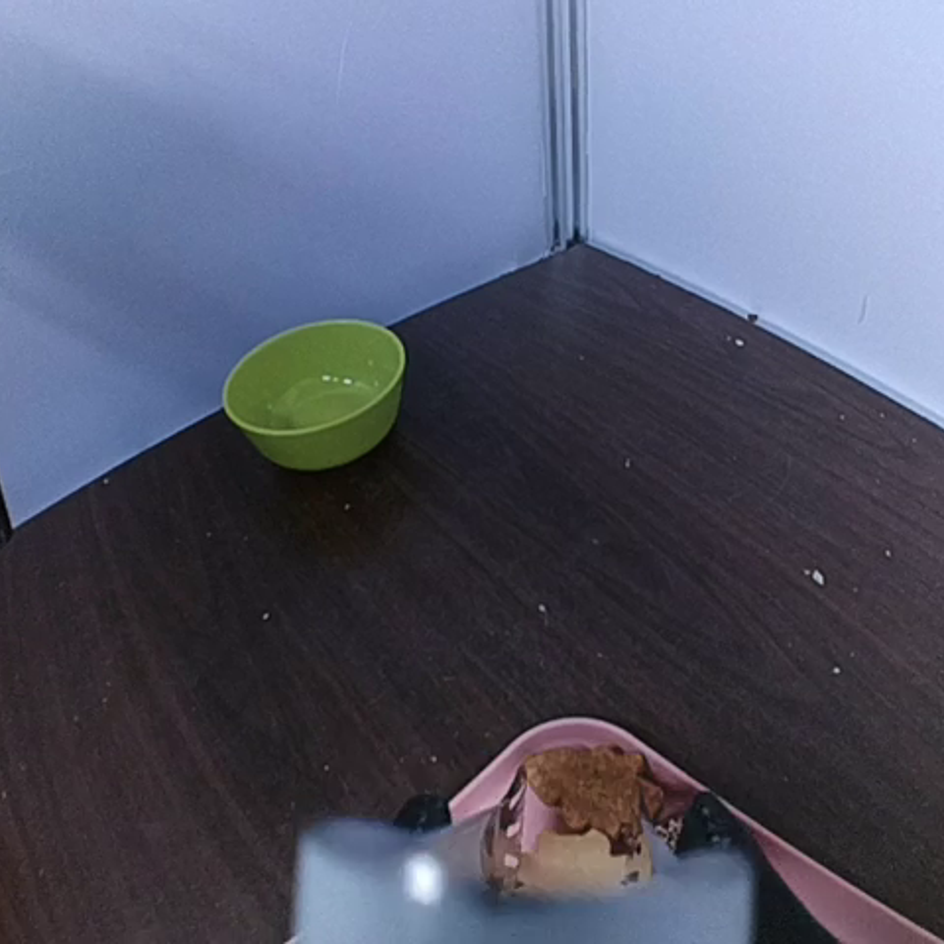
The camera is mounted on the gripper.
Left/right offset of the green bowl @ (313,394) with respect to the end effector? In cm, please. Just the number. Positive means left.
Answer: +16.1
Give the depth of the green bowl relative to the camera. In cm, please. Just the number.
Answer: 42.0
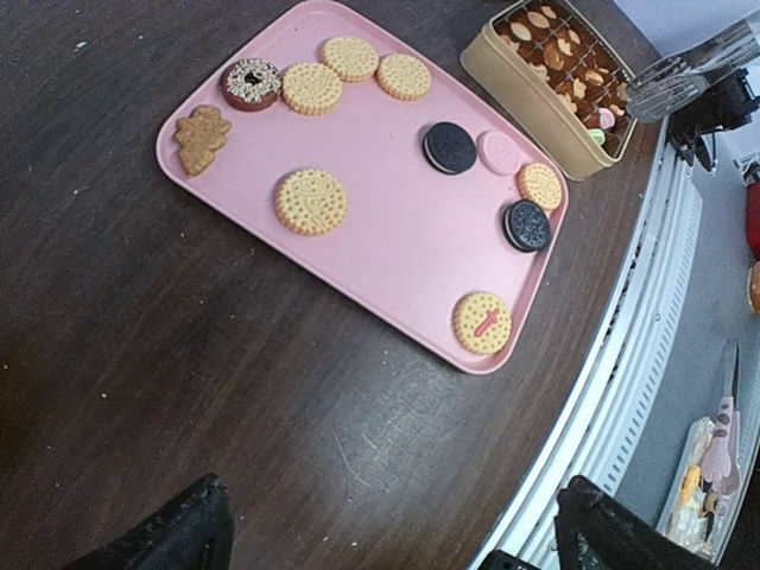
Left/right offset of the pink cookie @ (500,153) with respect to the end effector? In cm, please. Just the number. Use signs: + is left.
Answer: -9.4
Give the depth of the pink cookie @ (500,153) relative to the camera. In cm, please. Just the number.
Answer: 33.3
